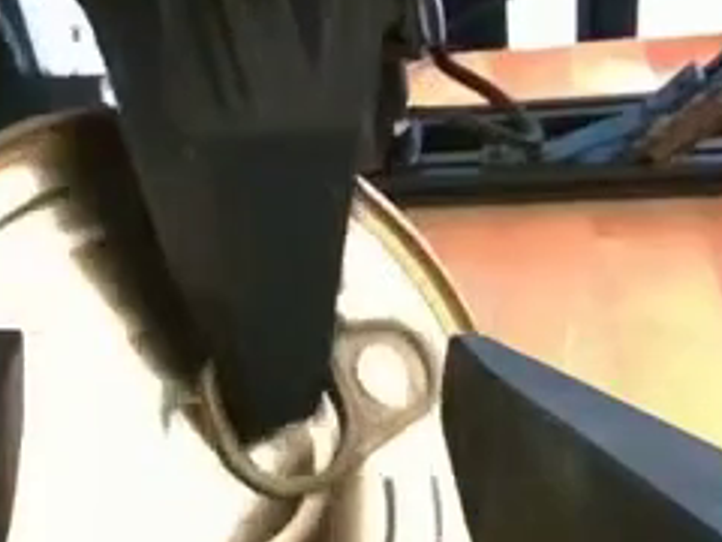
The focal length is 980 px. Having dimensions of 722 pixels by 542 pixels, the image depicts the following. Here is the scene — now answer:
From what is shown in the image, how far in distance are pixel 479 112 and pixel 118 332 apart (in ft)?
1.497

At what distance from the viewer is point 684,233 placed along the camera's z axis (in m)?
0.495

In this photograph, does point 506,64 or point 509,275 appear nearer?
point 509,275

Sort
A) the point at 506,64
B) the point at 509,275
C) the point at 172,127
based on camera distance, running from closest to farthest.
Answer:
the point at 172,127
the point at 509,275
the point at 506,64

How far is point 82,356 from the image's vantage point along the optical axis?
0.408 ft

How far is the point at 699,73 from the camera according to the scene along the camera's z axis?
48.3 cm

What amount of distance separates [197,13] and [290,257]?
0.101 feet

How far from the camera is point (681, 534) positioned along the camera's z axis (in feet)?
0.242

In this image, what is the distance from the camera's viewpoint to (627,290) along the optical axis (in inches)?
18.40

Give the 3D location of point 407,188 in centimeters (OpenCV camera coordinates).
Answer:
(2.2, -4.4, 52.3)

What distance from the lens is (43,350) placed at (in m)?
0.123

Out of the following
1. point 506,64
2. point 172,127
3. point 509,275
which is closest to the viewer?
point 172,127

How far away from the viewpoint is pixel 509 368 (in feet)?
0.329

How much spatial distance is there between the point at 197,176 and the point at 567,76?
0.540 m

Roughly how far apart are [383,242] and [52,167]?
0.051 m

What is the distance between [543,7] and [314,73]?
29.49 inches

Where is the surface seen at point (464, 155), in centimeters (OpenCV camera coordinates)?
(5.2, -6.2, 53.8)

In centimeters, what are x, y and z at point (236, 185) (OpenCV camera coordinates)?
(-1.4, -1.0, 11.0)

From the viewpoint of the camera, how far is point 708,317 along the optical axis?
449 millimetres

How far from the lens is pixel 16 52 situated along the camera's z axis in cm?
16.7

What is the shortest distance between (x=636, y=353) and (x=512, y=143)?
0.138 m
